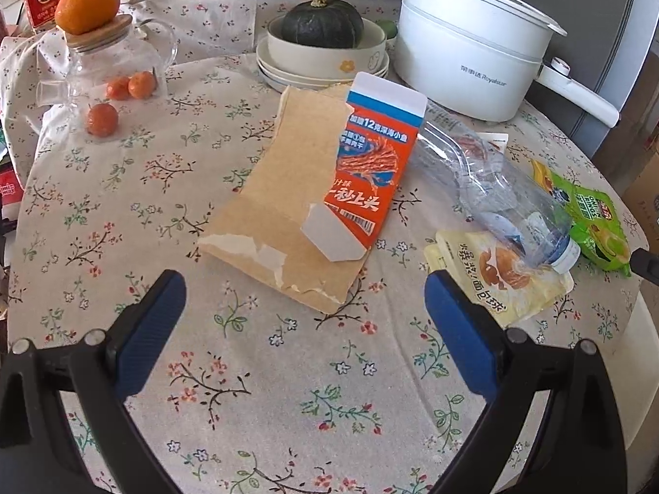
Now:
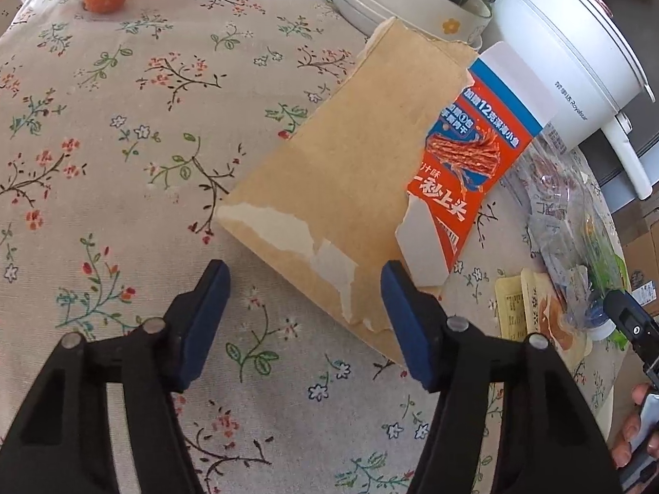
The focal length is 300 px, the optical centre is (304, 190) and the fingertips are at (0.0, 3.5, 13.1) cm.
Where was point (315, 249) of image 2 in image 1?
[257, 250]
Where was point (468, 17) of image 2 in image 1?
[359, 53]
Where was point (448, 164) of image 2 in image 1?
[358, 174]
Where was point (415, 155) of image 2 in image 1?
[330, 175]
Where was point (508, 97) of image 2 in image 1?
[385, 108]
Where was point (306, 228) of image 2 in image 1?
[251, 240]
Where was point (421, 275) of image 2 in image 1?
[333, 254]
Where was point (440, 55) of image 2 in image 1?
[328, 99]
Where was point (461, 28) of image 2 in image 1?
[356, 63]
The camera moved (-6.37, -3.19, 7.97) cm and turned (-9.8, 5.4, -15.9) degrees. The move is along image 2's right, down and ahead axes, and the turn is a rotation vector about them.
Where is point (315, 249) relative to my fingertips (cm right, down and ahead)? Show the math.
In image 1: (257, 250)
Lens distortion: small
With the camera's turn undone = (257, 250) rotated by (9.8, -5.4, 15.9) degrees = (221, 180)
Disparity in x = 221 - 315 = -94 px
Pixels from centre = 221 - 304 = -83 px
Depth = (focal length * move right - pixels from centre * move ahead) / disparity = (300 * (-6.37) - (-83) * 7.97) / (-94) = (-1911 - (-661.51)) / (-94) = -1249.49 / (-94) = 13.3 cm
Right of the camera = (x - centre x) * depth / focal length = (315 - 304) * 13.3 / 300 = 0.5 cm
Down from the camera = (y - centre y) * depth / focal length = (249 - 190) * 13.3 / 300 = 2.6 cm
Offset = (right, down, depth) - fingertips = (0.5, 2.6, 13.3) - (0.0, 3.5, 13.1) = (0.5, -0.9, 0.2) cm
Between the fingers? yes
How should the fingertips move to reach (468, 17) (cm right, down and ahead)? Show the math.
In image 1: (359, 53)
Lens distortion: too large to triangulate
Estimated depth ≈ 19.7 cm
Right of the camera ≈ 14.0 cm
Down from the camera ≈ -14.8 cm
Offset = (right, down, depth) - fingertips = (14.0, -14.8, 19.7) - (0.0, 3.5, 13.1) = (14.0, -18.3, 6.6) cm
Between the fingers? no
